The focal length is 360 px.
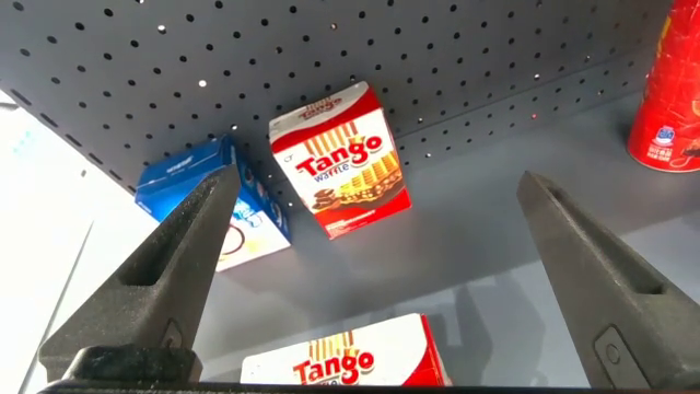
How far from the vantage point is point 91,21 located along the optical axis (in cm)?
27.0

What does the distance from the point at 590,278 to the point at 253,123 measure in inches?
12.90

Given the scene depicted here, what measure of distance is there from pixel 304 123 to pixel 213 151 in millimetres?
94

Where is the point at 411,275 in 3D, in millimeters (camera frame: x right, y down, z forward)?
(59, 71, 345)

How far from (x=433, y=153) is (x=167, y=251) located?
1.209ft

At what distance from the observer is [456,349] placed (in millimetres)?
289

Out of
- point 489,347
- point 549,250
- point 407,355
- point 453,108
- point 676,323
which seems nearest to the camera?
point 676,323

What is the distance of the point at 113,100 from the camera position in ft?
1.032

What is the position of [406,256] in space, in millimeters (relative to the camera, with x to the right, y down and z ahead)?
(56, 55, 361)

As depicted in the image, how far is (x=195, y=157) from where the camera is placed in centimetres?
34.4

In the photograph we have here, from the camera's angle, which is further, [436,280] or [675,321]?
[436,280]

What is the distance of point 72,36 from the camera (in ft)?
0.905

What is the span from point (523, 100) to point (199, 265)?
391mm

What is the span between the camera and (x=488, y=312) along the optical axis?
0.300m

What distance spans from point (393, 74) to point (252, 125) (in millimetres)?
147

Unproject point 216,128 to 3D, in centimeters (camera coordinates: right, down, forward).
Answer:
(-13.3, -7.2, 35.3)

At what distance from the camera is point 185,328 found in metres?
0.087

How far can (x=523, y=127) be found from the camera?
1.352 feet

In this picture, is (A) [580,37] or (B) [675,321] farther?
(A) [580,37]

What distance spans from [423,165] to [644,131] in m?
0.210

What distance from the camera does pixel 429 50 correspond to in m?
0.333

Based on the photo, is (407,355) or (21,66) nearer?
(407,355)

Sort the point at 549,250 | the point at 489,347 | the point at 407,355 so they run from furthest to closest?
the point at 489,347 → the point at 407,355 → the point at 549,250
